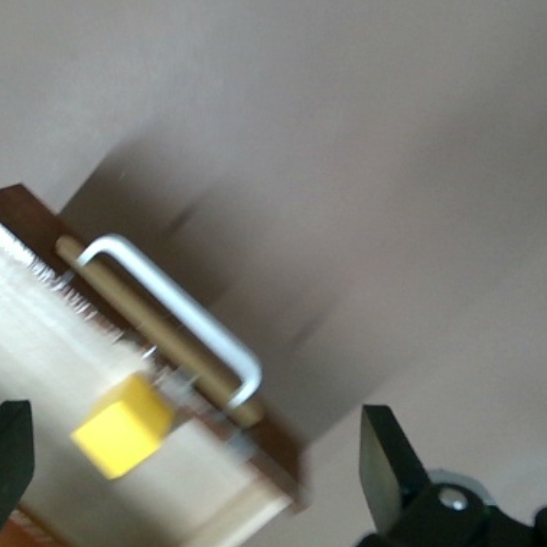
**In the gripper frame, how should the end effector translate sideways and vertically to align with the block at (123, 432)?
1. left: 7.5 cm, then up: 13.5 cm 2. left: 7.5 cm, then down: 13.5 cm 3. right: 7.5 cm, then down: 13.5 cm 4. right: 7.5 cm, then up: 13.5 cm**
2.

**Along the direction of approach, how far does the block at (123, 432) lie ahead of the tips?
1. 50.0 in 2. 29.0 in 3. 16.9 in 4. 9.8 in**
4.

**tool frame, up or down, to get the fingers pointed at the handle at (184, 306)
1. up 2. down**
2.

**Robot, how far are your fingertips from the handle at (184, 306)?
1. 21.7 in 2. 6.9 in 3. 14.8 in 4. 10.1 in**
4.

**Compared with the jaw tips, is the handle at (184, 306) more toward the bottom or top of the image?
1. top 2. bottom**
1.

